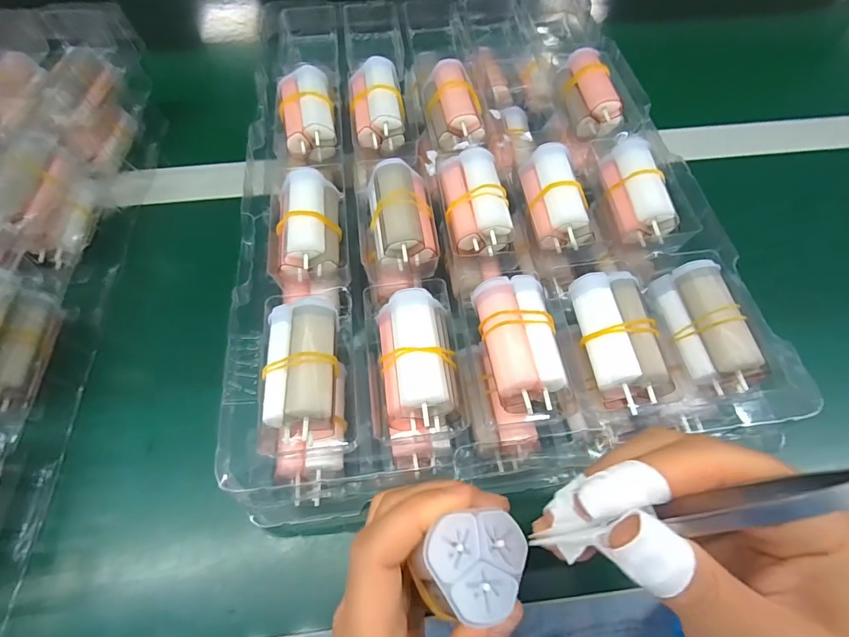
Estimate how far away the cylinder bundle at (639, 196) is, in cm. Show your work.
Endpoints: (621, 135), (656, 241)
Physical size ≈ 7.0 cm
Apparent size = √((656 - 621)² + (241 - 135)²) = 112 px
Focal length ≈ 440 px
Depth = focal length × physical size / apparent size = 440 × 7.0 / 112 = 27.5 cm
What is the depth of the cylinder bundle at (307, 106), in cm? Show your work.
Endpoints: (306, 63), (313, 159)
Physical size ≈ 6.7 cm
Apparent size = √((313 - 306)² + (159 - 63)²) = 96 px
Depth = focal length × physical size / apparent size = 440 × 6.7 / 96 = 30.7 cm
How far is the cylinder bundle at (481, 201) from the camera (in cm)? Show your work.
Endpoints: (467, 148), (488, 255)
Physical size ≈ 6.6 cm
Apparent size = √((488 - 467)² + (255 - 148)²) = 109 px
Depth = focal length × physical size / apparent size = 440 × 6.6 / 109 = 26.6 cm
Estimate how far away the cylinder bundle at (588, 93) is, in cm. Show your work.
Endpoints: (575, 50), (608, 133)
Physical size ≈ 6.6 cm
Apparent size = √((608 - 575)² + (133 - 50)²) = 89 px
Depth = focal length × physical size / apparent size = 440 × 6.6 / 89 = 32.6 cm
